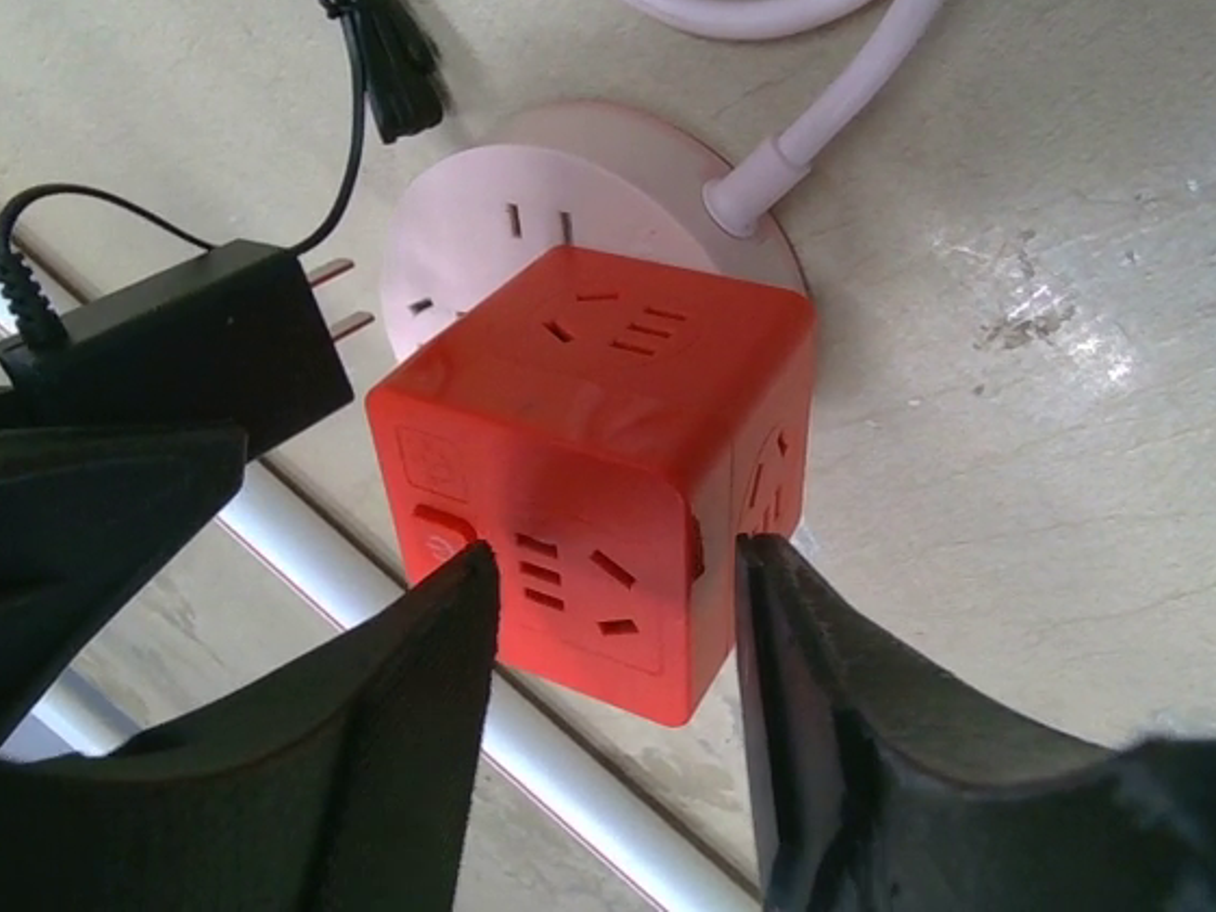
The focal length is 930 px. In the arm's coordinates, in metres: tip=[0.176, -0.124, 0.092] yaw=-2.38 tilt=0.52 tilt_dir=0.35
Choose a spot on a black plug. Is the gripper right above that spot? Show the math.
Black plug: pixel (196, 347)
Spot straight below the gripper: (629, 552)
Offset right in the picture ≈ -0.087 m
Offset up in the picture ≈ 0.014 m
Picture right, in the arm's axes = (cos(yaw), sin(yaw)) = (cos(-2.38), sin(-2.38)) = (-0.724, -0.690)
Picture up, in the arm's axes = (-sin(yaw), cos(yaw)) = (0.690, -0.724)
Move = offset right · picture right + offset up · picture up = -0.087 · (-0.724, -0.690) + 0.014 · (0.690, -0.724) = (0.073, 0.050) m
Target = tip + move = (0.176, -0.124) + (0.073, 0.050) = (0.249, -0.074) m
Length of the move = √(0.073² + 0.050²) = 0.088 m
Lined up (within 0.02 m)? 0.088 ≥ 0.02, so no
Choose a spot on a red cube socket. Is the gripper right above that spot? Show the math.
Red cube socket: pixel (592, 423)
Spot straight below the gripper: (629, 552)
Offset right in the picture ≈ -0.008 m
Offset up in the picture ≈ 0.022 m
Picture right, in the arm's axes = (cos(yaw), sin(yaw)) = (cos(-2.38), sin(-2.38)) = (-0.724, -0.690)
Picture up, in the arm's axes = (-sin(yaw), cos(yaw)) = (0.690, -0.724)
Move = offset right · picture right + offset up · picture up = -0.008 · (-0.724, -0.690) + 0.022 · (0.690, -0.724) = (0.021, -0.010) m
Target = tip + move = (0.176, -0.124) + (0.021, -0.010) = (0.197, -0.134) m
Length of the move = √(0.021² + (-0.010)²) = 0.023 m
Lined up (within 0.02 m)? 0.023 ≥ 0.02, so no
